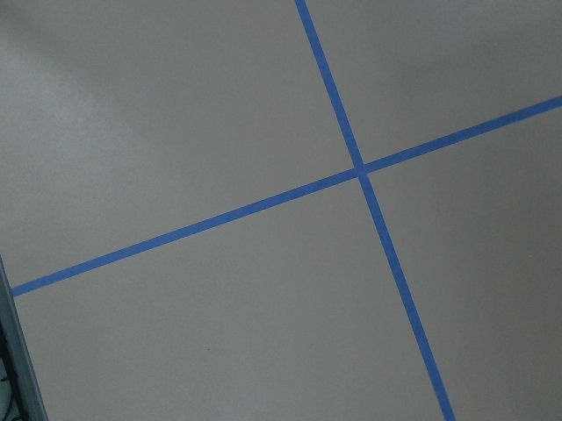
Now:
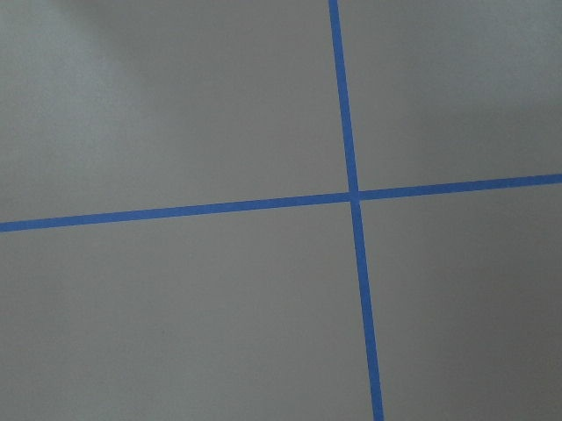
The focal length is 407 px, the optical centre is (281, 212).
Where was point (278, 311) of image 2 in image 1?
[314, 303]
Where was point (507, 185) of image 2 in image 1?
[516, 119]
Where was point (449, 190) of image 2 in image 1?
[456, 140]
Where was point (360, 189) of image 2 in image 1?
[365, 161]
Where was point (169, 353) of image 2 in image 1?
[219, 366]
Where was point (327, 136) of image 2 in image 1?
[318, 116]
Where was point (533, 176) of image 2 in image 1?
[540, 104]
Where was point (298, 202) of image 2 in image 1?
[306, 190]
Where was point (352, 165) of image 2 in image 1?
[351, 139]
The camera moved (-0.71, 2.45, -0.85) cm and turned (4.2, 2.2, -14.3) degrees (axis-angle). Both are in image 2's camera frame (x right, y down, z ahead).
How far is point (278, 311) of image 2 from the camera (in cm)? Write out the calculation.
Same point in image 1: (314, 303)
Lens distortion: small
With the camera's turn undone = (314, 303) rotated by (-4.2, -2.2, 14.3) degrees = (271, 338)
Shift in y = 338 − 311 = 27 px
Pixels from centre = 338 − 212 = 126 px
Depth = (focal length × move down − pixels from centre × move ahead) ÷ shift = (407 × 2.45 − 126 × (-0.85)) ÷ 27 = (997.15 − (-107.1)) ÷ 27 = 1104.25 ÷ 27 = 40.9 cm
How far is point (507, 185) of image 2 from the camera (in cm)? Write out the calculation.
Same point in image 1: (516, 119)
Lens distortion: small
With the camera's turn undone = (516, 119) rotated by (-4.2, -2.2, 14.3) degrees = (505, 208)
Shift in y = 208 − 185 = 23 px
Pixels from centre = 208 − 212 = -4 px
Depth = (focal length × move down − pixels from centre × move ahead) ÷ shift = (407 × 2.45 − (-4) × (-0.85)) ÷ 23 = (997.15 − 3.4) ÷ 23 = 993.75 ÷ 23 = 43.2 cm
